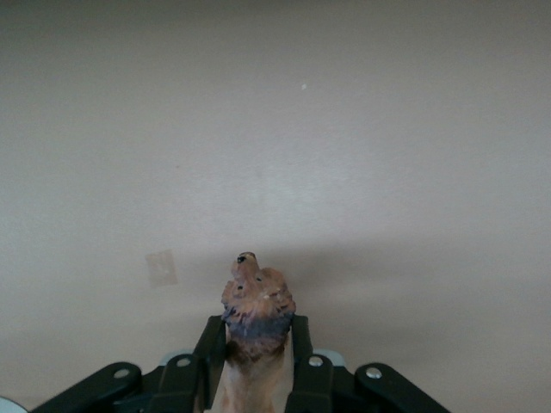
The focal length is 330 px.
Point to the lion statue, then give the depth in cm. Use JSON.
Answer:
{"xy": [256, 314], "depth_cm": 13.7}

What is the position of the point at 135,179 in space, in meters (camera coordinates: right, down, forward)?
(-0.119, -0.026, 0.278)

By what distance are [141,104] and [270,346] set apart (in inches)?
9.04

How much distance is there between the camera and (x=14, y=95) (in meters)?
0.28

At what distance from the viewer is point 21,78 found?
0.28m

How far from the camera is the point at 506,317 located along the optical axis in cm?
26.8

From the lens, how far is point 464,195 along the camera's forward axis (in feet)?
0.89

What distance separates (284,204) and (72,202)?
17.8 centimetres

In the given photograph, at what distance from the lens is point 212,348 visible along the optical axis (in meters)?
0.13

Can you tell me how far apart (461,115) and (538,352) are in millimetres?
201

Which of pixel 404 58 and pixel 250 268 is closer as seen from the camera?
pixel 250 268

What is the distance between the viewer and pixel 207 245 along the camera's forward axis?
0.28m

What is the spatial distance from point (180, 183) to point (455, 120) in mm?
233

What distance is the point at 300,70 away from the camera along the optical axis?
276 millimetres

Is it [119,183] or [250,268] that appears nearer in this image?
[250,268]

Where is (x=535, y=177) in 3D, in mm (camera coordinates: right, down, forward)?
(210, -27, 270)

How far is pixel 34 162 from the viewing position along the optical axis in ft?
0.92
